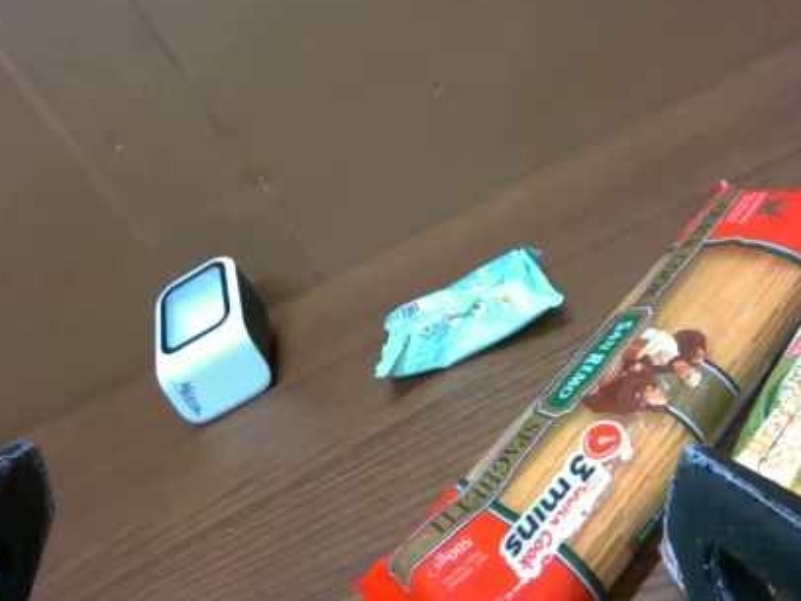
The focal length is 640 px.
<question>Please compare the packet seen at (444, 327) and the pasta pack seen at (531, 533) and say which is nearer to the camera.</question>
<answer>The pasta pack.</answer>
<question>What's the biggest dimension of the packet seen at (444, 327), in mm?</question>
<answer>125 millimeters.</answer>
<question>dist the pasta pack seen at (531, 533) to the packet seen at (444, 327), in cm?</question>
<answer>19.2 centimeters.</answer>
